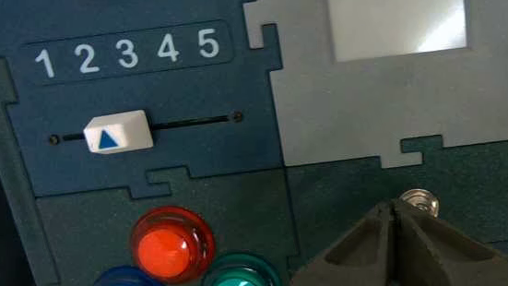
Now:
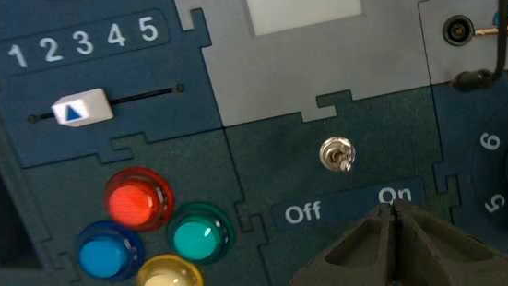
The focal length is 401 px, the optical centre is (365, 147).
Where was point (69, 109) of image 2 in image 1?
[104, 134]
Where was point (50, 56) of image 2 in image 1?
[85, 67]
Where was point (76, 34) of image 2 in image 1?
[120, 43]
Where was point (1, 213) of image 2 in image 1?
[2, 248]
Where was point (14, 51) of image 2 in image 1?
[42, 57]
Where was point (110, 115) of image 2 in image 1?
[150, 144]
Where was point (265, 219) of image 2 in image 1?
hidden
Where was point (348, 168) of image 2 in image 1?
hidden
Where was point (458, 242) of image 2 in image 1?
on the gripper
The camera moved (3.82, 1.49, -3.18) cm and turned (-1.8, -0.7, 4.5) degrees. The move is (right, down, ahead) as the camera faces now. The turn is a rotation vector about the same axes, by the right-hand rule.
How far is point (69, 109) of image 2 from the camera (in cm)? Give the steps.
In image 1: (104, 134)
Lens distortion: small
Corrected for the turn = (104, 134) rotated by (1.8, 0.7, -4.5) degrees = (110, 142)
Parallax in x = 110 − 69 = 41 px
Pixels from centre = 110 − 365 = -255 px
Depth = (focal length × move right − pixels from centre × move ahead) / parallax = (401 × 3.82 − (-255) × (-3.18)) / 41 = (1531.82 − 810.9) / 41 = 720.92 / 41 = 17.6 cm
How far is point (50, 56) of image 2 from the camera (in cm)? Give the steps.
In image 1: (85, 67)
Lens distortion: too large to triangulate
Depth ≈ 17.9 cm
